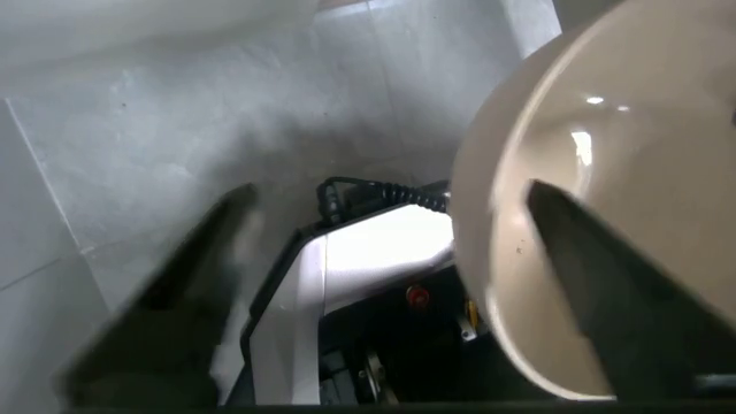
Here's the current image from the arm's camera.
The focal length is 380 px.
(1) what depth is the bowl seen at [644, 115] at
(in centimeters) Leave out the unit.
Solution: 14.7
(2) Does point [18, 173] appear closer to the camera than point [500, 50] in this picture?
Solution: Yep
(3) How far is point [278, 320] from where the picture was taken, in centimeters? Leave out the unit.
Solution: 43.4
(4) So how far away from us is point [321, 86] in this picture, in centimeters? Leave out the unit.
Solution: 60.8
(5) distance the bowl seen at [644, 115] and point [278, 320]
(in centimeters) Leave out the unit.
Solution: 39.4
(6) Length of the straight line joining point [351, 43] and point [321, 86], in centimeters? Leave out the unit.
Solution: 8.4
